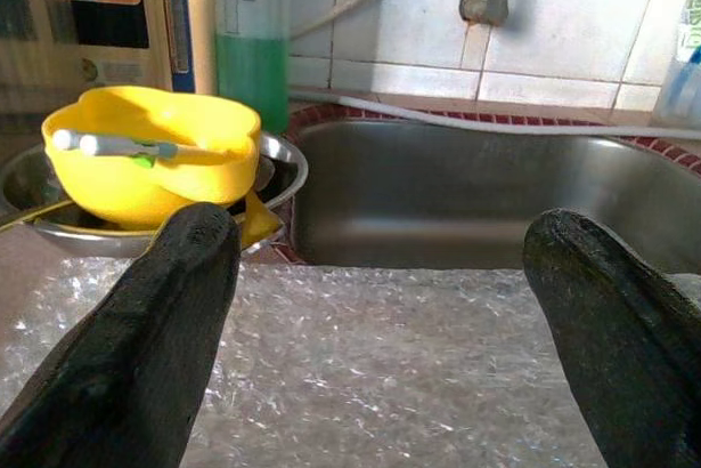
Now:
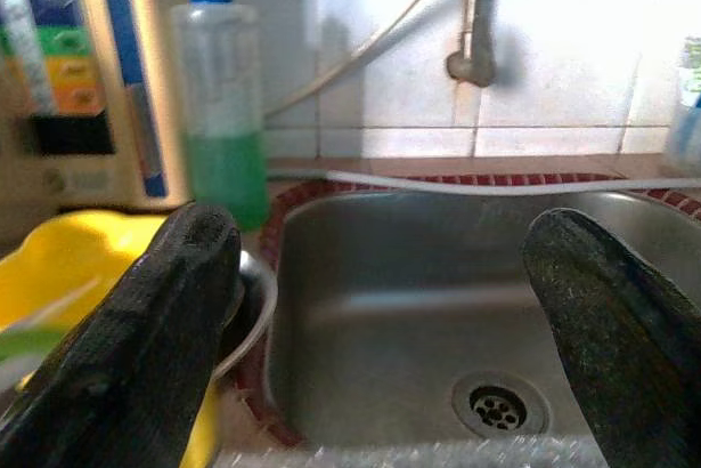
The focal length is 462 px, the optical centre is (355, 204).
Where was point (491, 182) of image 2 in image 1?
[493, 120]
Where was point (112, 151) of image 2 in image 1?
[145, 44]
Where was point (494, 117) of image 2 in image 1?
[499, 62]
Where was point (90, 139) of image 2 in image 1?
[125, 31]
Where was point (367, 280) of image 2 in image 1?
[369, 206]
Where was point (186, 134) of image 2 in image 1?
[217, 35]
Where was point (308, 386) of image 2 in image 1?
hidden
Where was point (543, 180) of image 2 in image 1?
[541, 122]
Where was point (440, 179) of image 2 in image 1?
[445, 114]
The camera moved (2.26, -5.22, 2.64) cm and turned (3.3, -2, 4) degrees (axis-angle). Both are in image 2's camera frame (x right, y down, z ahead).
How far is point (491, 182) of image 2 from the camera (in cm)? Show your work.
Match in image 1: (493, 120)
Lens distortion: small
With the camera's turn undone = (493, 120) rotated by (-3.3, 2, -4) degrees = (504, 136)
Disparity in y = 136 - 182 = -46 px
Pixels from centre = 136 - 204 = -68 px
Depth = (focal length * move down - pixels from centre * move ahead) / disparity = (462 * (-5.22) - (-68) * 2.64) / (-46) = (-2411.64 - (-179.52)) / (-46) = -2232.12 / (-46) = 48.5 cm
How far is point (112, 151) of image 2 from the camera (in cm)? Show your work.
Match in image 1: (145, 44)
Lens distortion: small
With the camera's turn undone = (145, 44) rotated by (-3.3, 2, -4) degrees = (158, 89)
Disparity in y = 89 - 151 = -62 px
Pixels from centre = 89 - 204 = -115 px
Depth = (focal length * move down - pixels from centre * move ahead) / disparity = (462 * (-5.22) - (-115) * 2.64) / (-62) = (-2411.64 - (-303.6)) / (-62) = -2108.04 / (-62) = 34.0 cm
